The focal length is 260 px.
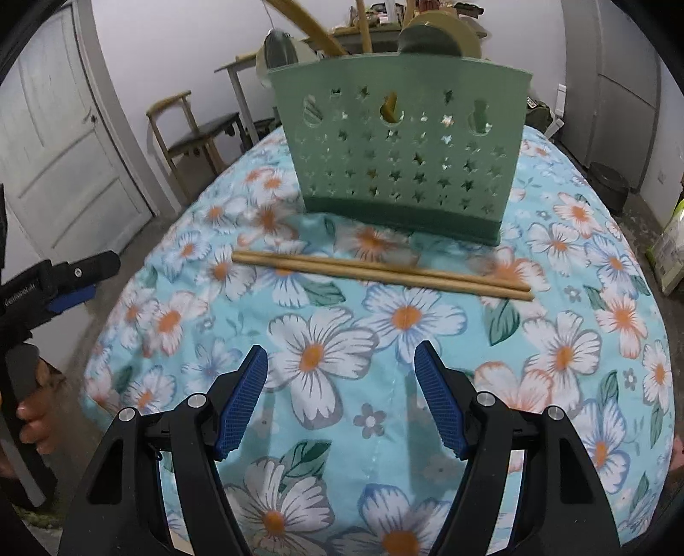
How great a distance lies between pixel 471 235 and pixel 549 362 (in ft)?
0.381

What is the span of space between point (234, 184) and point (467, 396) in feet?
1.107

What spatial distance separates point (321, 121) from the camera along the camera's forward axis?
16.7 centimetres

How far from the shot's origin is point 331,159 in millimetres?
191

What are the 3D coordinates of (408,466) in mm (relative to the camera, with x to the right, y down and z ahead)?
(34, 89, 102)

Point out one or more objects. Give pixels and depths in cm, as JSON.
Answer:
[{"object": "floral cloth", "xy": [316, 427], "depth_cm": 12.1}, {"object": "green perforated utensil holder", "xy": [402, 158], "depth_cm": 16.9}]

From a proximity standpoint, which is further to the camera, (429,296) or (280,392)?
(429,296)

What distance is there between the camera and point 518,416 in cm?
6.6

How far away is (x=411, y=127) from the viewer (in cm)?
14.8

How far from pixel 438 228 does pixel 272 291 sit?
5.49 inches

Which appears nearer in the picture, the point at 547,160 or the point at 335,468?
the point at 335,468

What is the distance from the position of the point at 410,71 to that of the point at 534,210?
7.03 inches

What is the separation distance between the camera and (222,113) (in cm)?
147.1

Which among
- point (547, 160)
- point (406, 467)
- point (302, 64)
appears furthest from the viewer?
point (547, 160)

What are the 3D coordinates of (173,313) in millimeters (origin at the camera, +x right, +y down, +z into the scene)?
(-140, 26, 190)

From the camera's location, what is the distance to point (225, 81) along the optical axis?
1372 mm

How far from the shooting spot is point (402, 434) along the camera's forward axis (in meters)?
0.113

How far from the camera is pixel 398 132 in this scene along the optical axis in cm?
15.5
